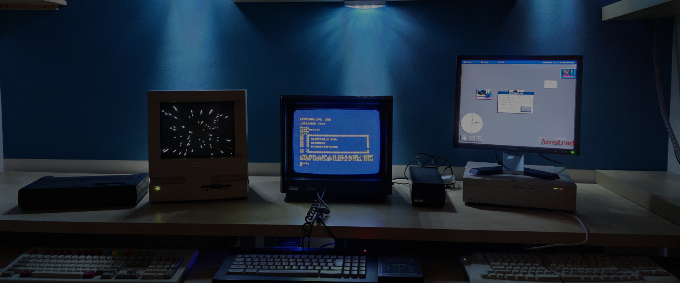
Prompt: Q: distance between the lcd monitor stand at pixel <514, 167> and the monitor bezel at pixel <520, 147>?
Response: ~0.06 m

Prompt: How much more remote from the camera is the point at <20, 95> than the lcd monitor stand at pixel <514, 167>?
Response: ~0.35 m

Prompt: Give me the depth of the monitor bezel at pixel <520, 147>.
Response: ~1.40 m

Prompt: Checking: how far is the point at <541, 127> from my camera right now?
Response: ~1.38 m

